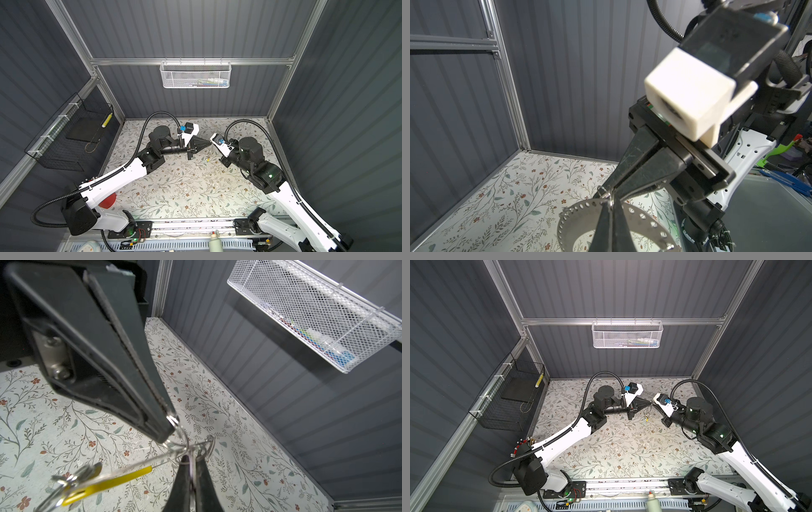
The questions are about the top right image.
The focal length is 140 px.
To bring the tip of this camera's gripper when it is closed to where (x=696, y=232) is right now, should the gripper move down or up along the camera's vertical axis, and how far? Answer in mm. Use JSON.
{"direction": "down", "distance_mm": 226}

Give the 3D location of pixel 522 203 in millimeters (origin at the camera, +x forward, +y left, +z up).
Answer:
(487, 306, -249)

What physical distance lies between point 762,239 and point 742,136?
1.087 feet

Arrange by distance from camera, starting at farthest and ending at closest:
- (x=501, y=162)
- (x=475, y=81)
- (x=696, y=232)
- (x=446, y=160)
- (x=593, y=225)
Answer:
(x=501, y=162)
(x=475, y=81)
(x=446, y=160)
(x=696, y=232)
(x=593, y=225)

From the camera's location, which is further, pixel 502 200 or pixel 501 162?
pixel 501 162

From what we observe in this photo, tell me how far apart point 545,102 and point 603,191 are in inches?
24.96

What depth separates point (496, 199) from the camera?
49.3 centimetres

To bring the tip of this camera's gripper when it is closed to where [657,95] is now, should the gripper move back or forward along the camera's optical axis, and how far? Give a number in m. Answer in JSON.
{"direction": "back", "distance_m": 0.025}

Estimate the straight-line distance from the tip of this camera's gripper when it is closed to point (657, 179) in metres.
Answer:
0.04

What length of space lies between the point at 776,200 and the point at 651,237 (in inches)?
30.90

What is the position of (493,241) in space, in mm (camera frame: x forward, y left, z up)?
(388, 325, -298)

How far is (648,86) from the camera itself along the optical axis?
0.07 m

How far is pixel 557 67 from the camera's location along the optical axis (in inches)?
22.89

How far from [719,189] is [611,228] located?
9.6 cm

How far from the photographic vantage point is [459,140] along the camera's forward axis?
0.48 metres

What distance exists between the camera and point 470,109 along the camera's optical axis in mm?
504

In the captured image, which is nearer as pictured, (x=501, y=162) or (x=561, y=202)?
(x=561, y=202)

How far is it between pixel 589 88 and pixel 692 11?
0.43 meters

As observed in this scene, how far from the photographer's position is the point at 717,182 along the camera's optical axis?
0.11 meters

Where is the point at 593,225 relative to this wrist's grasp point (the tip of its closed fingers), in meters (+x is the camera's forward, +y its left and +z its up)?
(0.033, 0.015, -0.033)

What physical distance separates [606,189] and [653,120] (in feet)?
0.24

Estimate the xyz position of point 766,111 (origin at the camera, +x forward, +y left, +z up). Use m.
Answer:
(0.164, -0.181, 0.016)

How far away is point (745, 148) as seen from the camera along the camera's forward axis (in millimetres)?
345

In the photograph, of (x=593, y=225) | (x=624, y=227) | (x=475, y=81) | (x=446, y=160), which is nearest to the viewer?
(x=624, y=227)

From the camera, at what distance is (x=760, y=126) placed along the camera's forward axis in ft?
1.11

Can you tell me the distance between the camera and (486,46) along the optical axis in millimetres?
515

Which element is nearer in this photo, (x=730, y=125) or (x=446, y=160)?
(x=730, y=125)
